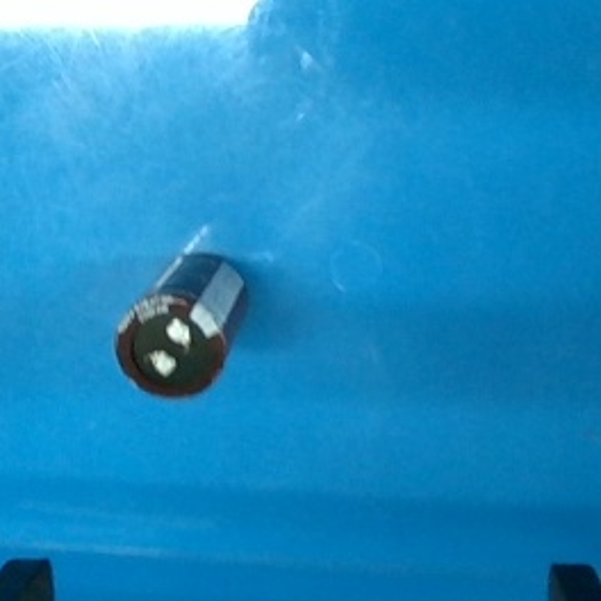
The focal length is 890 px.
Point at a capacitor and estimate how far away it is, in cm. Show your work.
Location: (174, 340)
Endpoints: (147, 292), (224, 361)
Size in the image = √((224 - 147)² + (361 - 292)²) = 103 px
Actual size ≈ 2.7 cm
Depth = focal length · actual size / size in the image = 890 · 2.7 / 103 = 23.3 cm
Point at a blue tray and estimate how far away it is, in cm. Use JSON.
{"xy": [501, 69], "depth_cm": 26.3}
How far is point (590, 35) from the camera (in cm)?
26.0
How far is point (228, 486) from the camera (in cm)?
30.2
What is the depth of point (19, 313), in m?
0.285
